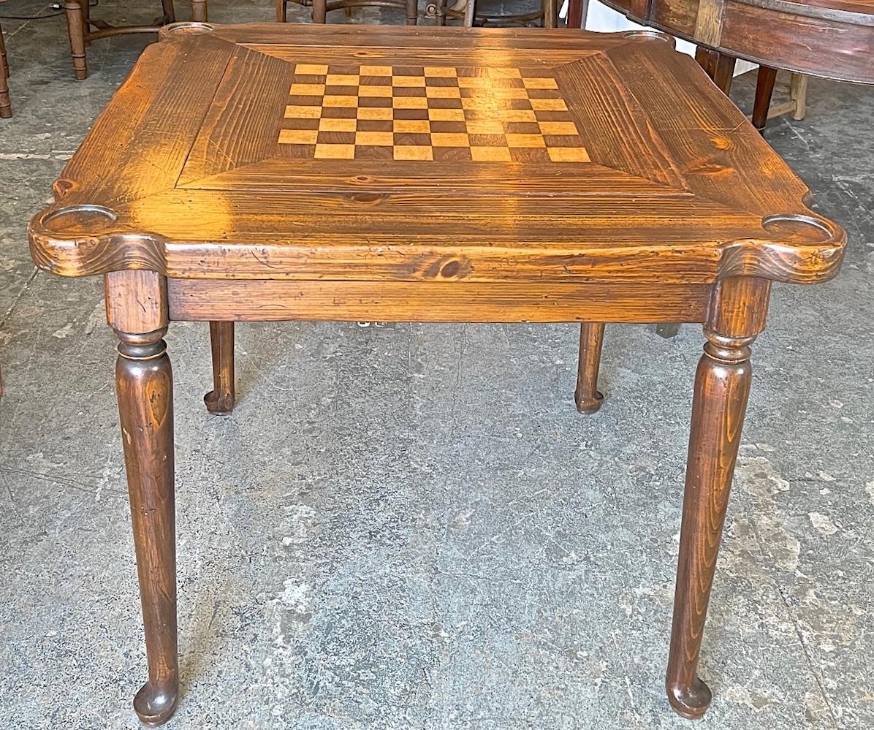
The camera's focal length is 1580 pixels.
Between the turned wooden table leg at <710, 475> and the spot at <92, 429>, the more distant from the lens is the spot at <92, 429>.
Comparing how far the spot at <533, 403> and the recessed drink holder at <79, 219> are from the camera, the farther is the spot at <533, 403>.
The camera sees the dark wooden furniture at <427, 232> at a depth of 180 cm.
